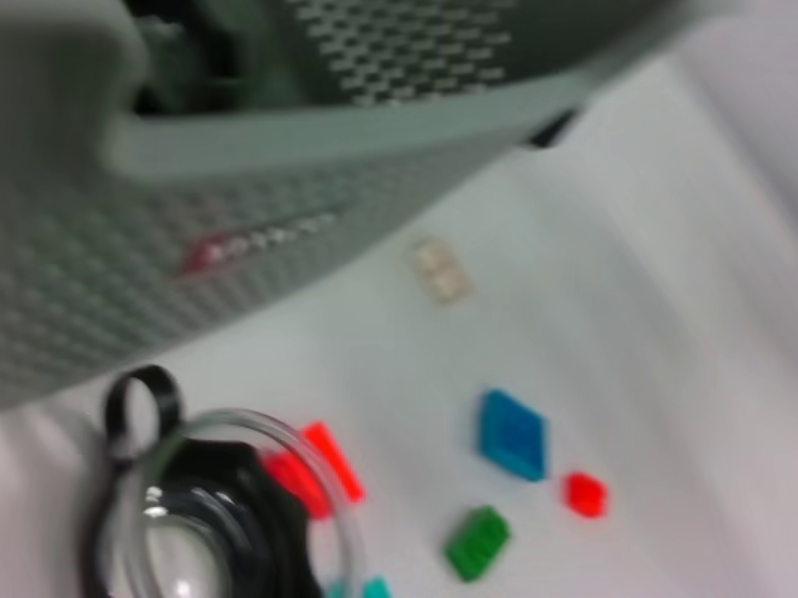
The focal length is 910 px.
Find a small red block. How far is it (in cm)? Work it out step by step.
Pixel: (586, 492)
Opposite edges: (586, 474), (586, 516)
Size in the image = 516 − 474 = 42 px
True size ≈ 2.0 cm
Depth = focal length × true size ÷ size in the image = 910 × 2.0 ÷ 42 = 43.3 cm
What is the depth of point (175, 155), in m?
0.16
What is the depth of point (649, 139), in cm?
77.1
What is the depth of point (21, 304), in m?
0.20
